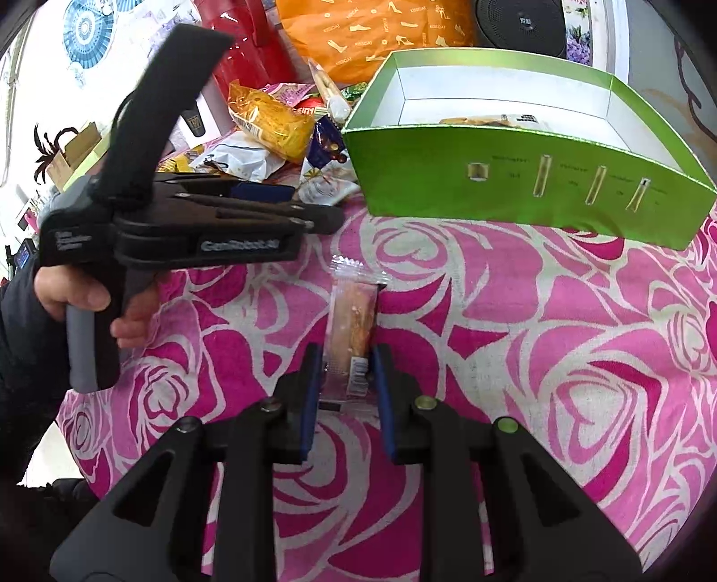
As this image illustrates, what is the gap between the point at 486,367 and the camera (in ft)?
0.341

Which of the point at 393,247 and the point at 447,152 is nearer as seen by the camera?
the point at 447,152

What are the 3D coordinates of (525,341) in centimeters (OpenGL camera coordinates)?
(8.2, -2.7, -10.4)

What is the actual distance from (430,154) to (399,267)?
6.5cm

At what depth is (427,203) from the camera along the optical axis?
162mm

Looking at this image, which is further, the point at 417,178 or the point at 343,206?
the point at 343,206

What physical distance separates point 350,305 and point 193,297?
128 millimetres

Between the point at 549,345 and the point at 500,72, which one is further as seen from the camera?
the point at 500,72

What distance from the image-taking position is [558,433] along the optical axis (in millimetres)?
73

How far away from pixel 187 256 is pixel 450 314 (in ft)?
0.385

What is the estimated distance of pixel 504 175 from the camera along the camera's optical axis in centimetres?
12.4

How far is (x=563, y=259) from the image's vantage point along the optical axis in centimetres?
12.2

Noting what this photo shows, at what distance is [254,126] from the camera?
0.660 ft

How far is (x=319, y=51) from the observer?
0.281 meters

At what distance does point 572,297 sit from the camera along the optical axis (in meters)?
0.107

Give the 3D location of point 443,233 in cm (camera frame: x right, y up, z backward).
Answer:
(5.9, 3.0, -16.0)

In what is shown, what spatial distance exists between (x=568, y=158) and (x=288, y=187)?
19.6 centimetres

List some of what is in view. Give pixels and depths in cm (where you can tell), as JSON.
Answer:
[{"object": "blue patterned hanging", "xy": [88, 29]}, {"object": "slim clear-wrapped pastry bar", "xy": [352, 318]}, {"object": "pink rose-patterned cloth", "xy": [515, 313], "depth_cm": 11.4}]
